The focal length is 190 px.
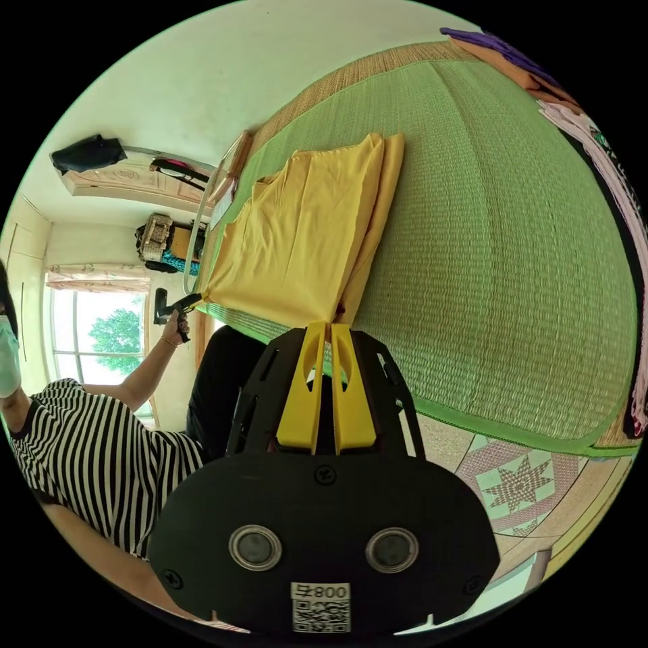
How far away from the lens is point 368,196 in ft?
0.580

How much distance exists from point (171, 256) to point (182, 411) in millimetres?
2406

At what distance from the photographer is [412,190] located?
171 millimetres

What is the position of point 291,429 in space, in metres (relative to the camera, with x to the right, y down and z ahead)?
(-0.013, 0.036, 0.062)

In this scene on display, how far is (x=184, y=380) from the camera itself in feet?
7.996

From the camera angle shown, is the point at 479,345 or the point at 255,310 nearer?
the point at 479,345

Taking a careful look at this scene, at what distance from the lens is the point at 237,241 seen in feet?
1.558

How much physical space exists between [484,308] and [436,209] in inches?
4.41

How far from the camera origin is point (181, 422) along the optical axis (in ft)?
7.945

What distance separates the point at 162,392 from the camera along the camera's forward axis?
216.4cm

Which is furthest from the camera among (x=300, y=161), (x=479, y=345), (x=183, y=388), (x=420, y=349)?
(x=183, y=388)

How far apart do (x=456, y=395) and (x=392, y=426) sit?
4.84 inches

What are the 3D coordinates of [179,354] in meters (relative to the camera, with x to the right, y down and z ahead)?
(-2.202, 0.368, 2.318)

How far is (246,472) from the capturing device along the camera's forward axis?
0.142 ft

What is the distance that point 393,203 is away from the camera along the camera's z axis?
18.9 cm

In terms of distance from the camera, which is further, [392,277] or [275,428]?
[392,277]

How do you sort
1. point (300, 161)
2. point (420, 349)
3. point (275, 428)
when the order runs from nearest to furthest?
point (275, 428) < point (420, 349) < point (300, 161)

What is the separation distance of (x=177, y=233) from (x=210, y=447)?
7.383 feet

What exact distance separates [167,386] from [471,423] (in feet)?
11.183

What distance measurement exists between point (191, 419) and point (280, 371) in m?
0.485

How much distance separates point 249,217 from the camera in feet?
1.377

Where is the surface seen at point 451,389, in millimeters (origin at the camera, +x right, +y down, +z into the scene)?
(113, 54, 145)

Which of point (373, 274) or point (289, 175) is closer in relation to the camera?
point (373, 274)
